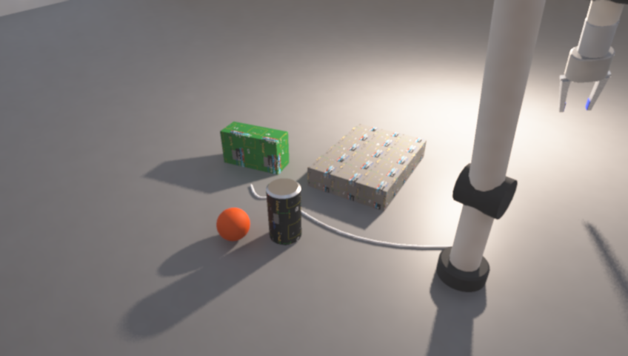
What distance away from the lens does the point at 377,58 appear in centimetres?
189.0

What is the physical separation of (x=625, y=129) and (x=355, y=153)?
0.907m

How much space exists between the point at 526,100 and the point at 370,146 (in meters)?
0.774

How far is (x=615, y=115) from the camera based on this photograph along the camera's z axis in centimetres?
132.5

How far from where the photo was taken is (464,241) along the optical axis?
654 millimetres

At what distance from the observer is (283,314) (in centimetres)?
64.9

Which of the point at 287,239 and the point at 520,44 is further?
the point at 287,239

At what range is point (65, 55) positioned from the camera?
1.921 metres

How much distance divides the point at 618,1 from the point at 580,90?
0.972 metres

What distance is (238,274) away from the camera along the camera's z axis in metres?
0.724

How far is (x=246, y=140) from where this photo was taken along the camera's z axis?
3.257ft

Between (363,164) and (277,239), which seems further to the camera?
(363,164)

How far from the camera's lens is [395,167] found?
938mm

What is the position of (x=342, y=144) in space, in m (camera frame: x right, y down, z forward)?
(0.075, -0.088, 1.036)

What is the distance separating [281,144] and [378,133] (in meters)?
0.278

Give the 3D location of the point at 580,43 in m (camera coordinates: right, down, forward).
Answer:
(0.531, -0.268, 0.787)
